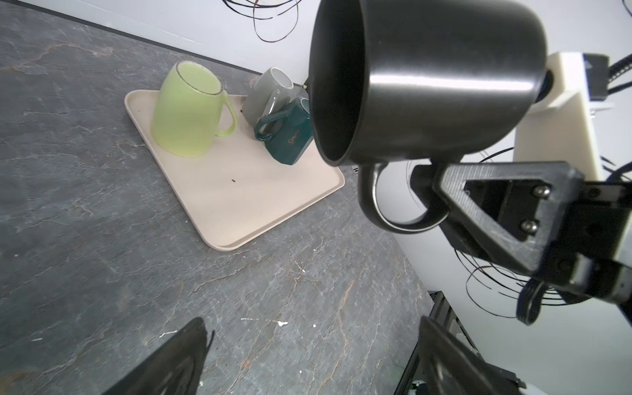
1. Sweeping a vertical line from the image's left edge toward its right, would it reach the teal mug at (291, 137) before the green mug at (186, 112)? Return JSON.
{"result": "no"}
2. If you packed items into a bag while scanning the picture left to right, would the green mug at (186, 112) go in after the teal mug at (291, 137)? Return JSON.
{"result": "no"}
